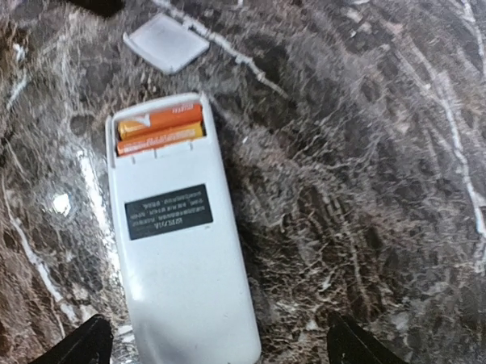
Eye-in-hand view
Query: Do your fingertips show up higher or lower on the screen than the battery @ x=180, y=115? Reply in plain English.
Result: In the shot, the fingertips appear lower than the battery @ x=180, y=115.
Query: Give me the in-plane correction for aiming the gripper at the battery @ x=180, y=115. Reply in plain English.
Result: 2.0cm left and 6.6cm up, then it's aligned.
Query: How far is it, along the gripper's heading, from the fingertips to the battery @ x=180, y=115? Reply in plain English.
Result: 7.1cm in the pointing direction.
